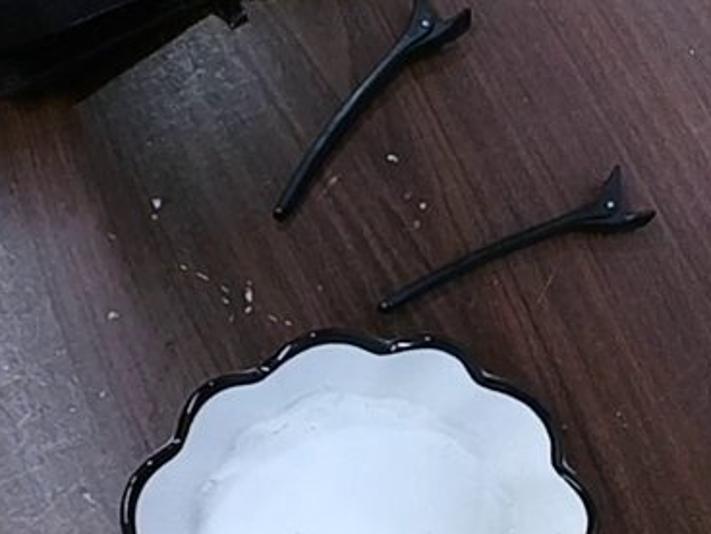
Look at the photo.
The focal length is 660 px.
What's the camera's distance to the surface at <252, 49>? The surface at <252, 49> sits about 0.254 m away.
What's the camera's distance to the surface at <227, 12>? The surface at <227, 12> sits about 0.257 m away.
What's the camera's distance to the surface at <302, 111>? The surface at <302, 111> sits about 0.249 m away.
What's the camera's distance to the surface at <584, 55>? The surface at <584, 55> sits about 0.272 m away.
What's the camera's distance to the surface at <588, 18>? The surface at <588, 18> sits about 0.278 m away.
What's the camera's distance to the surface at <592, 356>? The surface at <592, 356> sits about 0.238 m away.
